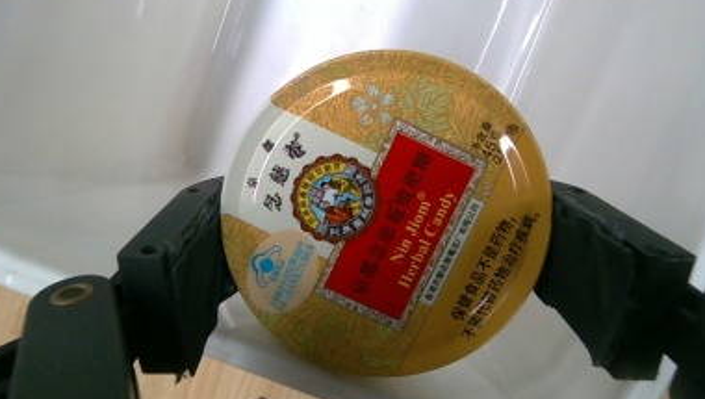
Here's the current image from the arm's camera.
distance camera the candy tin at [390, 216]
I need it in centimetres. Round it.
About 8 cm from the camera.
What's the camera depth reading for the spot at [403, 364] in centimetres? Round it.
The depth is 9 cm.
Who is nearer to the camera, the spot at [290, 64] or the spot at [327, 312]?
Looks like the spot at [327, 312].
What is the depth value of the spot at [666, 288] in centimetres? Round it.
The camera is 7 cm from the spot at [666, 288].
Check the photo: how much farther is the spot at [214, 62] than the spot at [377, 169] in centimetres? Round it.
The gap is 12 cm.
